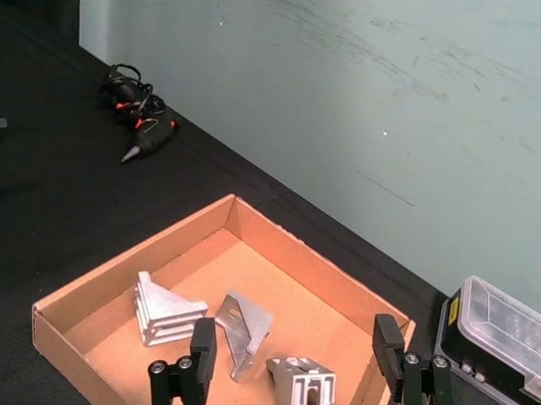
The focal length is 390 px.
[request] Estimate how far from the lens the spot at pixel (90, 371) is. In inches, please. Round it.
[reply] 8 in.
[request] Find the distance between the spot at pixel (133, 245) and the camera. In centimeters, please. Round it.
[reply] 34 cm.
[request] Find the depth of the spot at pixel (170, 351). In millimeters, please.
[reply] 274 mm.
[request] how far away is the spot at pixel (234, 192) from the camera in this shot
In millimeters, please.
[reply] 456 mm.
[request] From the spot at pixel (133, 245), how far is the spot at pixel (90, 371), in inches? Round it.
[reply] 5 in.
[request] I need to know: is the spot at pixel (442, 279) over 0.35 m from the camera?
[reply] Yes.
